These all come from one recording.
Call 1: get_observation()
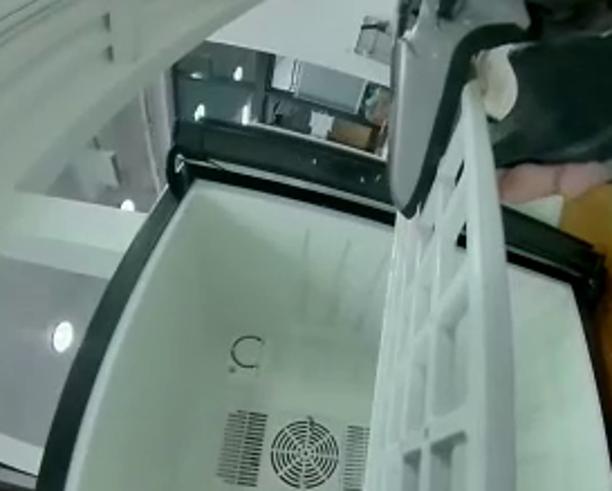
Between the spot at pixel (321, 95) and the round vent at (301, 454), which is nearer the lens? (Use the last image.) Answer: round vent at (301, 454)
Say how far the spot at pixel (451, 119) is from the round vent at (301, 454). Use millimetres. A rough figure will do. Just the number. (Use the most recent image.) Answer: 390
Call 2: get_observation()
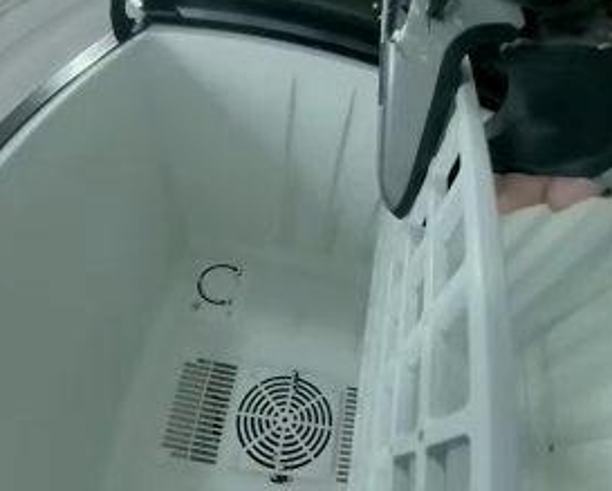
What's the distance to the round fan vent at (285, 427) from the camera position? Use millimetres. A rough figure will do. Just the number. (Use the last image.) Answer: 273
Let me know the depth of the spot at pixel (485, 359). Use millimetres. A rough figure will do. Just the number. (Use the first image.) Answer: 67
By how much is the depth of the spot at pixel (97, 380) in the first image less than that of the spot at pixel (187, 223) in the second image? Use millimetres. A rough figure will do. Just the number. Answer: 159
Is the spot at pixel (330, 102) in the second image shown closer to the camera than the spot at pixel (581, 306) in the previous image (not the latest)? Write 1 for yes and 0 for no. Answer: 1
